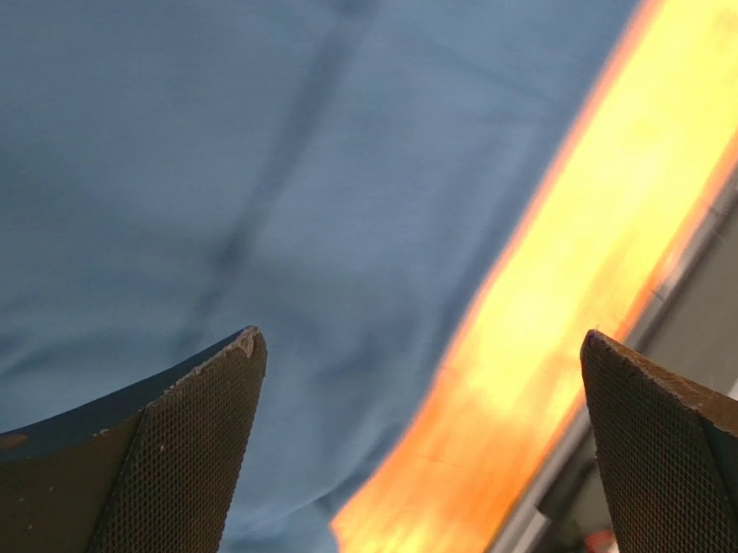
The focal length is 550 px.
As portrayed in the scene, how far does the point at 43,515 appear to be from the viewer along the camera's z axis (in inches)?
2.67

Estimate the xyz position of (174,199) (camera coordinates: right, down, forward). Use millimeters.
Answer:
(-75, -30, 221)

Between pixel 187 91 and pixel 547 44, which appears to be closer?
pixel 187 91

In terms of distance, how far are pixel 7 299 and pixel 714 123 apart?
1.169 ft

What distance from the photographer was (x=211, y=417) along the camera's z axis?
0.381ft

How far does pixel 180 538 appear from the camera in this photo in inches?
4.06

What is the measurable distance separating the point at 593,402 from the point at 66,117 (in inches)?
7.68

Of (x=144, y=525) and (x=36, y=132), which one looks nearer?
(x=144, y=525)

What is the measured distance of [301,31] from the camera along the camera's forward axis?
21.2 cm

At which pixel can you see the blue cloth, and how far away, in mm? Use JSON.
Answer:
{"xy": [130, 156], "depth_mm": 211}

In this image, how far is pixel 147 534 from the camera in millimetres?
92

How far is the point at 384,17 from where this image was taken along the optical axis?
219 millimetres

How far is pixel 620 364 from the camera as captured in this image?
0.374 feet

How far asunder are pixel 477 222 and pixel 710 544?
0.672 ft

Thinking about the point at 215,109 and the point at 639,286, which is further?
the point at 639,286

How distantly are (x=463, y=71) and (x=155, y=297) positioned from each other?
0.163 m

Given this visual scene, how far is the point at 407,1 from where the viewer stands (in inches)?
8.65

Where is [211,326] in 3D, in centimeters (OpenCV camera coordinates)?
(-6.8, 2.2, 24.6)
